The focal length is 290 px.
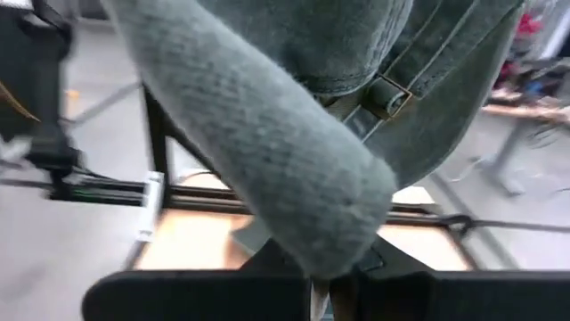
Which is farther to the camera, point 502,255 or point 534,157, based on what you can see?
point 534,157

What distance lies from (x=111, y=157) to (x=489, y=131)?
5.026 m

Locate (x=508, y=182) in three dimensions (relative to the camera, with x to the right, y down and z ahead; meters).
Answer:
(2.396, 0.199, 3.034)

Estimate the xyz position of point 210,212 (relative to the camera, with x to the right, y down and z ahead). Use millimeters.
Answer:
(-189, 125, 729)

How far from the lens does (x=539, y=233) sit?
2.407 meters

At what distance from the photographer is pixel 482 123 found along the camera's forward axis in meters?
4.593

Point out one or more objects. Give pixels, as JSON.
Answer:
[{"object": "hat", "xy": [267, 152]}, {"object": "brass buckle", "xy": [388, 94]}]

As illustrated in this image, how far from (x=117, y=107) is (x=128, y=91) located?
49.1cm

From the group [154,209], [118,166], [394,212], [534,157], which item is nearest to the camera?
[154,209]

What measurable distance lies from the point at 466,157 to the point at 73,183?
3989 mm

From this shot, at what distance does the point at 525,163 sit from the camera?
358.7 cm

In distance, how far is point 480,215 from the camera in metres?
2.534

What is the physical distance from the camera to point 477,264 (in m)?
0.656

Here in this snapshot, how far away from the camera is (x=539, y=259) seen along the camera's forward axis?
6.971 ft

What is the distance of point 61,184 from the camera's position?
26.93 inches

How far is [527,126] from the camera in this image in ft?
9.201

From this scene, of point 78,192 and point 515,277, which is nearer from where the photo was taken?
point 515,277

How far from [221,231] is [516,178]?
3779mm
